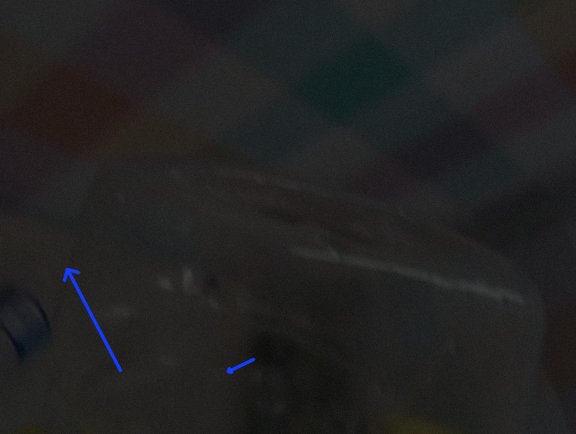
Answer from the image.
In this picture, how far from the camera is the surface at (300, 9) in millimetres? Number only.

511

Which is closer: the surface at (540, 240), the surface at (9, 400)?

surface at (9, 400)

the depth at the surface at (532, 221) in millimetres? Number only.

871

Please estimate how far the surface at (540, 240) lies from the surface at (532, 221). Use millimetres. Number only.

33

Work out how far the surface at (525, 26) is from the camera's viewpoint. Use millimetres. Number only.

593

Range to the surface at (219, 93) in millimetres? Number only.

570

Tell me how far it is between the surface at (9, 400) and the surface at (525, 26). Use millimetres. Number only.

527

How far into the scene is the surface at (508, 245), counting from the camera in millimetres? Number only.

907

